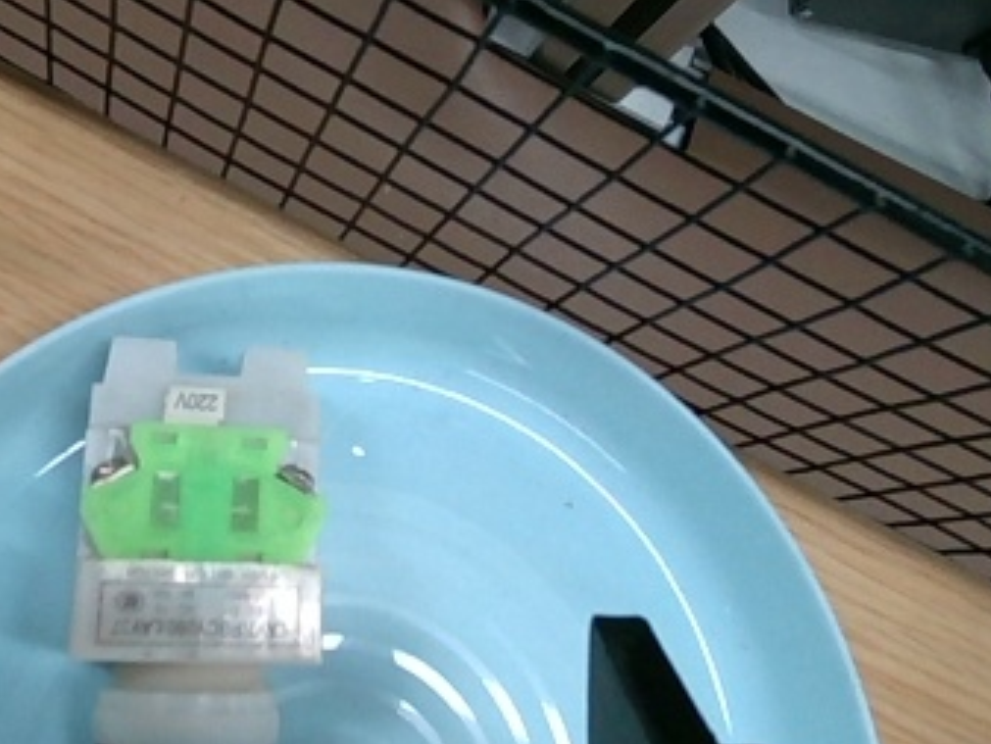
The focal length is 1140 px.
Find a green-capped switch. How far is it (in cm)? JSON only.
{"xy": [207, 489], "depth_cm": 17.1}
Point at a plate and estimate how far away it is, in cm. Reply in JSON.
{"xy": [519, 483], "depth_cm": 20.6}
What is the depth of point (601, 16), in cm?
37.7
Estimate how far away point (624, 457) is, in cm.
20.4
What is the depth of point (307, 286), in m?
0.194
